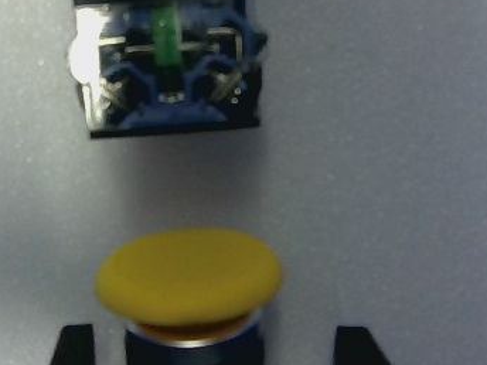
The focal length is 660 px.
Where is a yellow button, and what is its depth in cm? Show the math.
Location: (186, 276)
Opposite edges: (96, 282), (281, 272)
Size in the image = √((281 - 96)² + (282 - 272)²) = 185 px
Real size ≈ 3.8 cm
Distance = focal length · real size / size in the image = 660 · 3.8 / 185 = 13.6 cm
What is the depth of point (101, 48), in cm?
11.9
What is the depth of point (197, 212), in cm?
15.5
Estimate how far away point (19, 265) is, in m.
0.155
